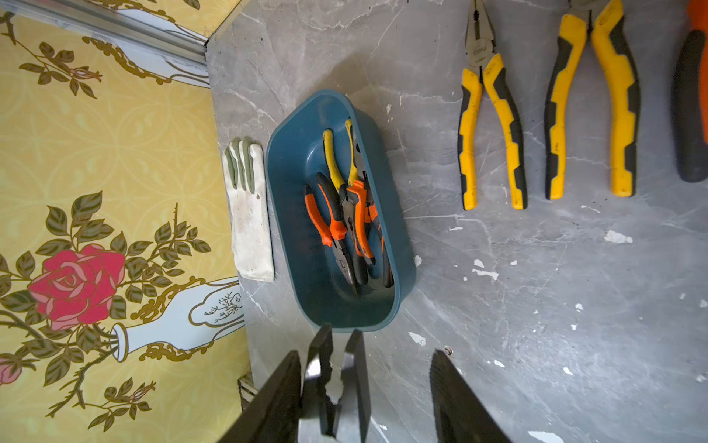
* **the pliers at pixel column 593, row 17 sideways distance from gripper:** right by 16.0 cm
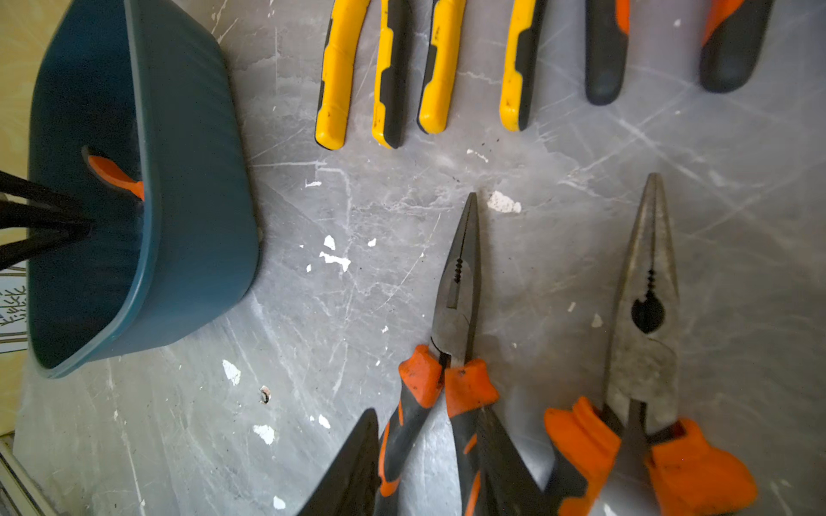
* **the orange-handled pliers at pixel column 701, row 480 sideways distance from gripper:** right by 7.6 cm
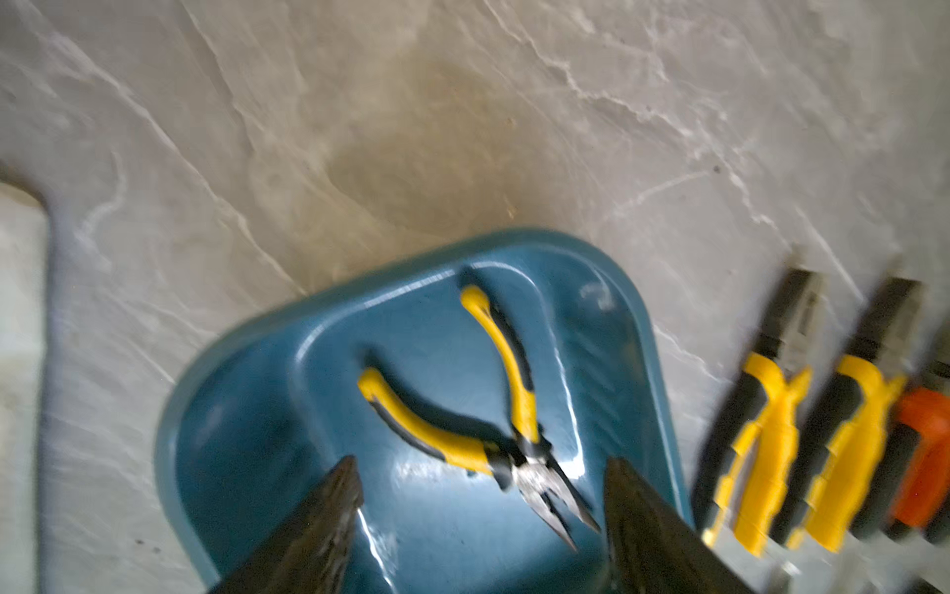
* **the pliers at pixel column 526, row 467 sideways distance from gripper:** right by 2.7 cm
